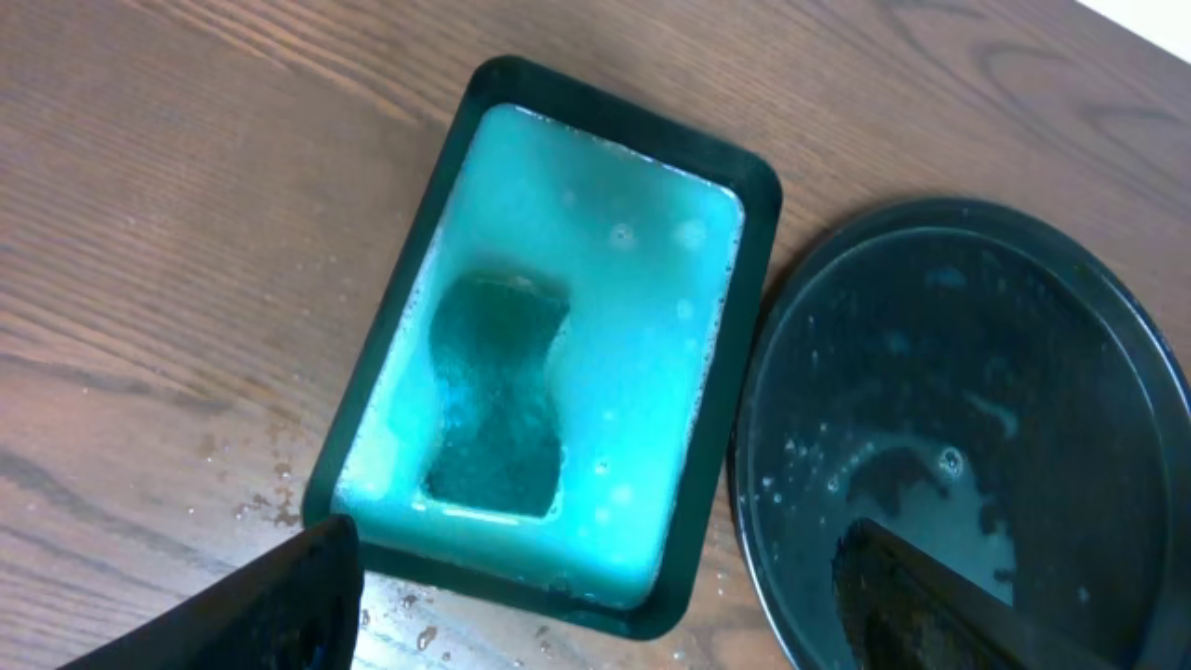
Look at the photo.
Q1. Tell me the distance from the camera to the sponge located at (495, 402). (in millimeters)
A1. 320

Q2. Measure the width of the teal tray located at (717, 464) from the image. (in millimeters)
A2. 202

